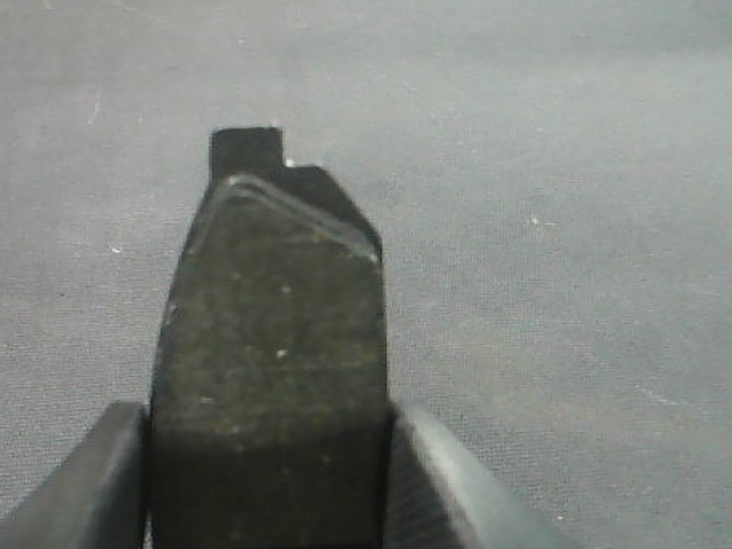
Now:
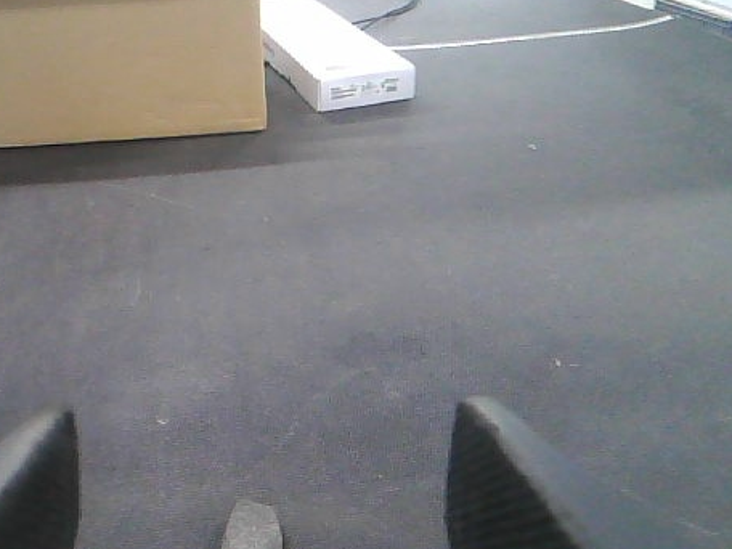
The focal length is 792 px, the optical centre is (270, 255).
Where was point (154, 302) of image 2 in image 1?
[114, 122]
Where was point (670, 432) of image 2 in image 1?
[639, 300]
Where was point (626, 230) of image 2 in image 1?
[622, 87]
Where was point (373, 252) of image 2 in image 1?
[353, 89]
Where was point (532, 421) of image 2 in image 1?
[501, 278]
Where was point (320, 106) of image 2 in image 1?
out of view
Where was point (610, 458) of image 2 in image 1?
[576, 321]
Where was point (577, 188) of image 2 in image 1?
[576, 37]
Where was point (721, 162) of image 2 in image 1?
[728, 23]
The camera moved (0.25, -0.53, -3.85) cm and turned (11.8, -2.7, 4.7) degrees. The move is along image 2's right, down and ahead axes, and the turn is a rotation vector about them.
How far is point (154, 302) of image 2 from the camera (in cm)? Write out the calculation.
Match in image 1: (114, 122)
Lens distortion: small
Without the rotation = (114, 122) rotated by (-11.8, 2.7, -4.7) degrees = (151, 298)
Disparity in y = 298 - 302 = -4 px, too small to triangulate
Depth ≈ 66.1 cm
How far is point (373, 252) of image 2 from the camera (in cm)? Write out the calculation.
Match in image 1: (353, 89)
Lens distortion: small
Without the rotation = (353, 89) rotated by (-11.8, 2.7, -4.7) degrees = (382, 246)
Disparity in x = 382 - 373 = 9 px, too small to triangulate
Depth ≈ 71.4 cm
